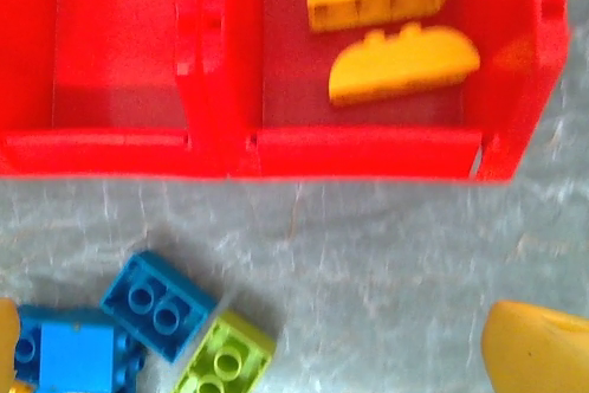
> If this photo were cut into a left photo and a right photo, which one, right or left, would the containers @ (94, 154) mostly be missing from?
right
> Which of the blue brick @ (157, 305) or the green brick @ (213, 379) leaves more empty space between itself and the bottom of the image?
the blue brick
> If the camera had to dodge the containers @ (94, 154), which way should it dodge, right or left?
right
